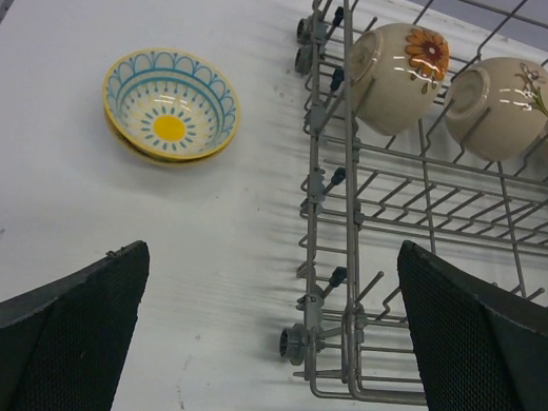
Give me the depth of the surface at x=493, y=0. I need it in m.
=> 0.614 metres
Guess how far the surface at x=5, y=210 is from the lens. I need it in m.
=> 0.368 metres
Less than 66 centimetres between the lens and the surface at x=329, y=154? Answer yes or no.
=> yes
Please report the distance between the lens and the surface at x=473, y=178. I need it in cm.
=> 50.9 centimetres
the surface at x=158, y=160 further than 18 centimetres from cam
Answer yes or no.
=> yes
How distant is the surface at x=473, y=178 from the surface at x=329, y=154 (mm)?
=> 194 millimetres
